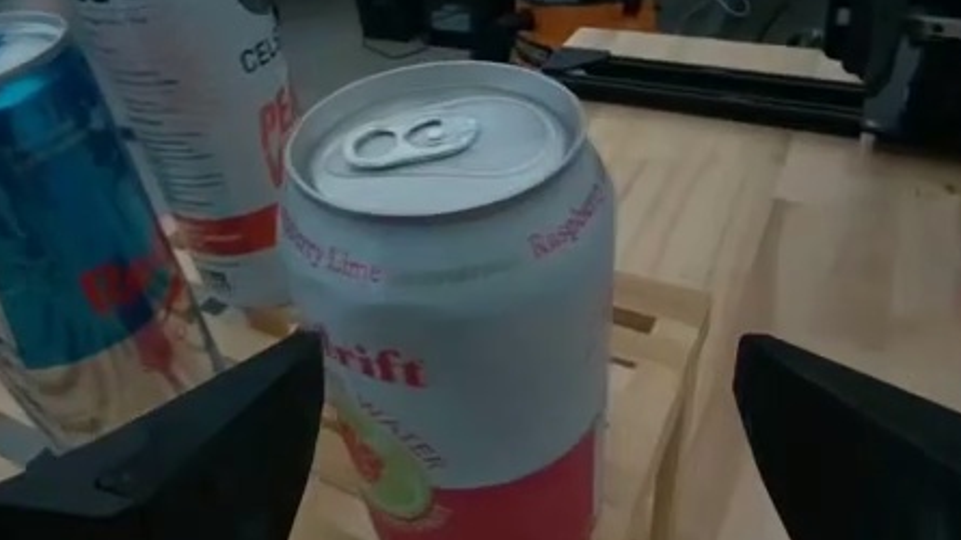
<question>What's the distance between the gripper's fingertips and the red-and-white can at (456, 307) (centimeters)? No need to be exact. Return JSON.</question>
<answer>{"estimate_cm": 2}</answer>
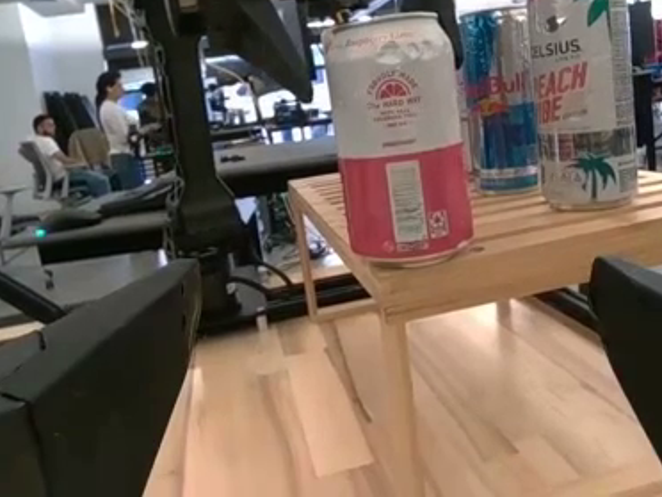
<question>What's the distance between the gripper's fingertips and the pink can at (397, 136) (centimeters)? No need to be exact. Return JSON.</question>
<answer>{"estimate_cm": 17}</answer>
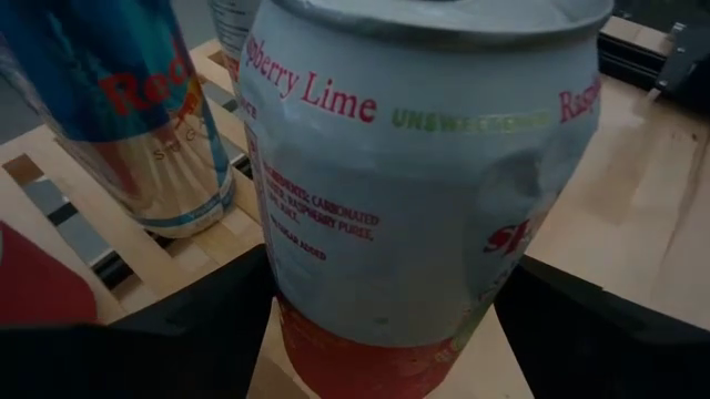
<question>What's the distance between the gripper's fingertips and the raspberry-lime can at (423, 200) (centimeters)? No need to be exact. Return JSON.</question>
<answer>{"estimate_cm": 6}</answer>
